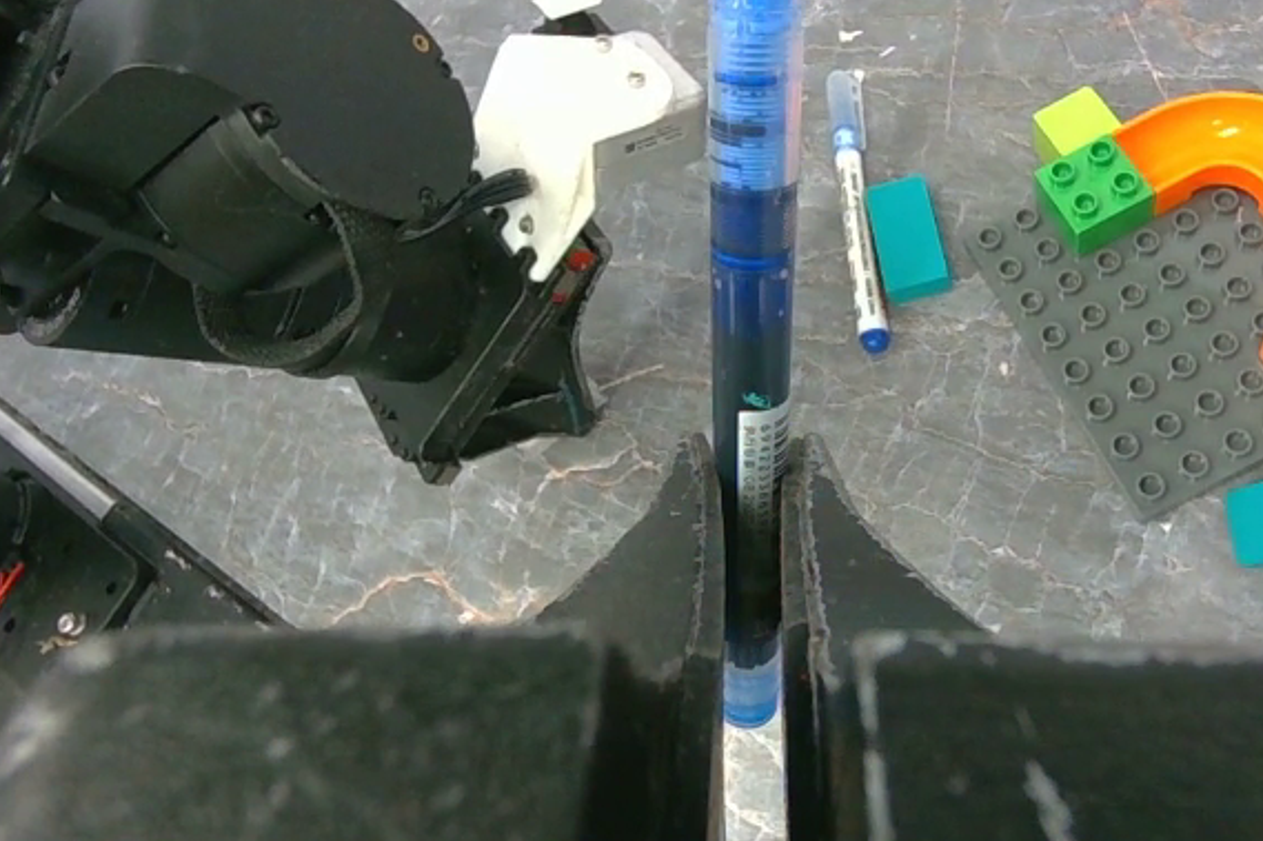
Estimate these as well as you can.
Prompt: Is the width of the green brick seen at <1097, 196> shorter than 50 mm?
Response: Yes.

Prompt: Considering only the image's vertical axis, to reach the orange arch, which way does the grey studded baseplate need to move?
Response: up

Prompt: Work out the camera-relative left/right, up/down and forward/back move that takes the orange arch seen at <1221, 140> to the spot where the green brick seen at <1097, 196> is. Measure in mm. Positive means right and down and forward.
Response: -47, +21, -4

